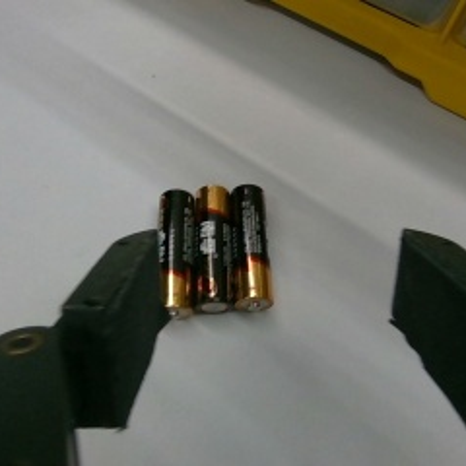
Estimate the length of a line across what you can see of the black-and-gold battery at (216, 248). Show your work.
True span ≈ 1.2 cm
Edges: (197, 248), (230, 248)
Span in pixels = 230 - 197 = 33 px
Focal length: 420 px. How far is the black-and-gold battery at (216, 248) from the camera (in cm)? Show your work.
Distance = focal length * true span / span in pixels = 420 * 1.2 / 33 = 15.3 cm
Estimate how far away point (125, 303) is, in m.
0.07
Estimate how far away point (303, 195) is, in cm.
18.3
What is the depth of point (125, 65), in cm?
21.8
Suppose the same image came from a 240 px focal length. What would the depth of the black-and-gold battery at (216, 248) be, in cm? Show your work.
Distance = focal length * true span / span in pixels = 240 * 1.2 / 33 = 8.7 cm
